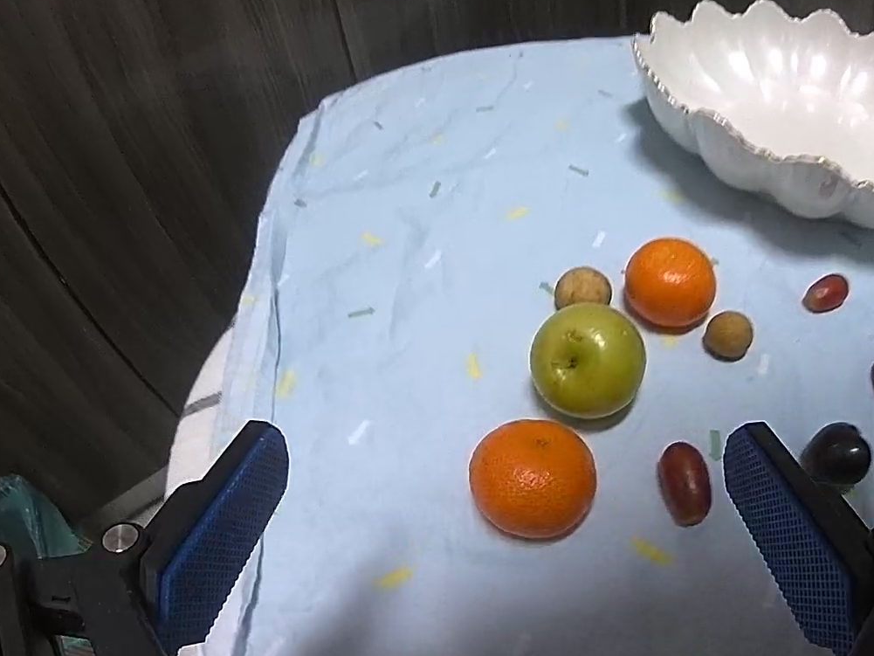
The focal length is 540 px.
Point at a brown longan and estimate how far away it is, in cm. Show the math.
Location: (582, 286)
Edge pixels: (554, 289), (609, 283)
Span in pixels = sqrt((609 - 554)**2 + (289 - 283)**2) = 55 px
Physical span ~ 2.8 cm
Depth = focal length * physical span / span in pixels = 540 * 2.8 / 55 = 27.5 cm
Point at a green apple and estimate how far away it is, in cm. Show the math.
Location: (587, 359)
Edge pixels: (588, 301), (588, 420)
Span in pixels = 420 - 301 = 119 px
Physical span ~ 4.8 cm
Depth = focal length * physical span / span in pixels = 540 * 4.8 / 119 = 21.8 cm
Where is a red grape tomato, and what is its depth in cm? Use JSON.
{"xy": [685, 481], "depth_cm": 18.5}
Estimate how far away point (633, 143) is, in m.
0.376
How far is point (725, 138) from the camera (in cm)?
26.4
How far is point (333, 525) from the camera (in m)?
0.198
